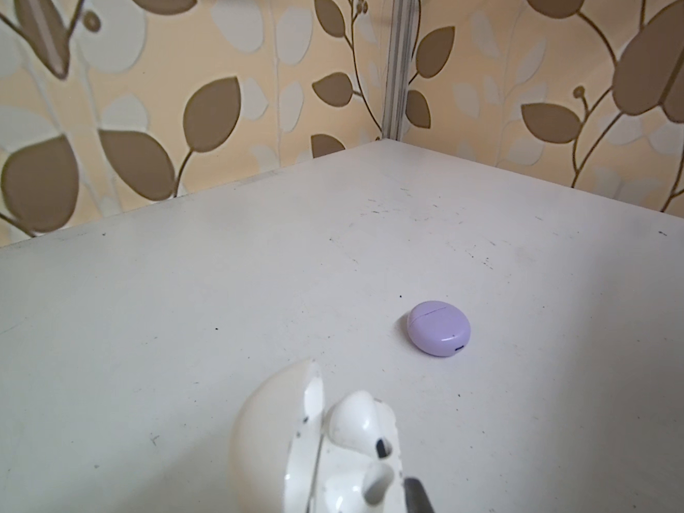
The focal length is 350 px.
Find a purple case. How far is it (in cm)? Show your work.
Pixel: (437, 322)
Endpoints: (407, 328), (469, 328)
Apparent span = 469 - 407 = 62 px
Real span: about 4.8 cm
Depth = focal length * real span / apparent span = 350 * 4.8 / 62 = 27.1 cm
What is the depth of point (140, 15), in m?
0.393
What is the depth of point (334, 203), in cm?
48.1
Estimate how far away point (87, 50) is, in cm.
37.0
